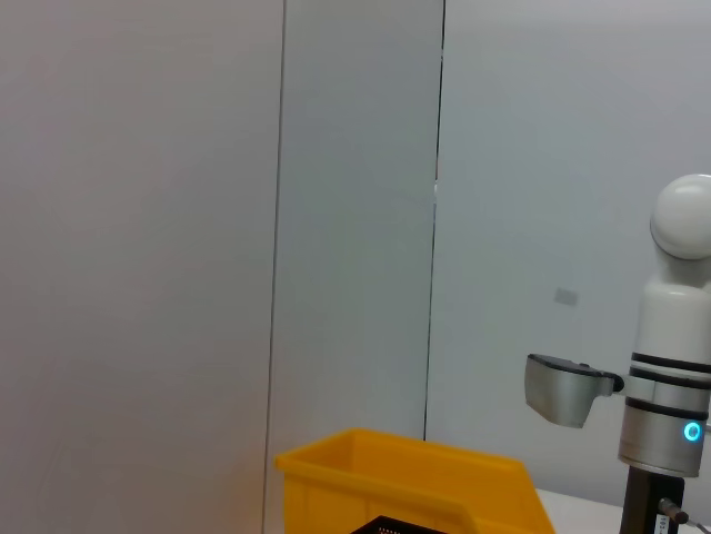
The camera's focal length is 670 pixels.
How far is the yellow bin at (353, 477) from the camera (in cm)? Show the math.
Real size ≈ 22.2 cm
Edge pixels: (286, 481), (530, 481)
Size in the image = 530 - 286 = 244 px
Depth = focal length × real size / size in the image = 670 × 22.2 / 244 = 61.0 cm
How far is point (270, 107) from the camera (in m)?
0.660
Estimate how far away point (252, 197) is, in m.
0.642
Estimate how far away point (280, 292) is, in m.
0.690
